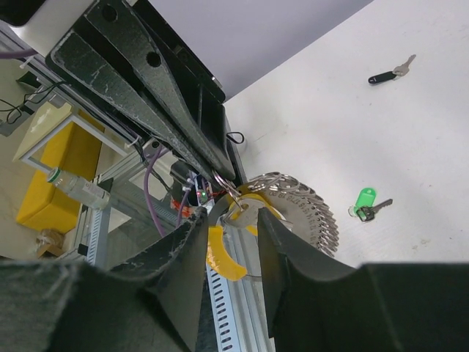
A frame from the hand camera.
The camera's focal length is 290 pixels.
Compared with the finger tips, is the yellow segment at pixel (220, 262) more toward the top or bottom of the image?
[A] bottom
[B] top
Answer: A
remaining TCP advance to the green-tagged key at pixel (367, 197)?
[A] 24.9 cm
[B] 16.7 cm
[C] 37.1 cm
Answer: B
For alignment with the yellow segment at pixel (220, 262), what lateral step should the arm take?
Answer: Left 0.8 cm.
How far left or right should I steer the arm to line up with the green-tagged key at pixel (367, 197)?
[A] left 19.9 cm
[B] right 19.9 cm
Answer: B
